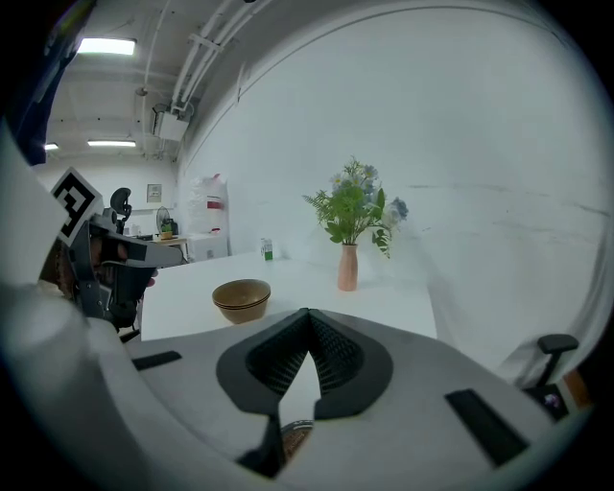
Is the point at (272,351) out past 6 inches from the camera? (yes/no)
=> no
From this vantage point, how far off is the point at (392,198) (inches)?
=> 16.6 inches
whether the point at (225,241) is farther from the viewer than the point at (366,209)
(yes/no)
=> yes
i need the depth for the point at (403,182)
Measure in inches.
=> 15.6 inches
Distance of the point at (221,314) from the lens (inches)?
=> 10.5 inches
From this vantage point, how far off is the point at (329,362) (inches)?
=> 3.1 inches
In the actual world, the point at (403,182) is how far from the point at (392,198) (inches)?
=> 2.5 inches
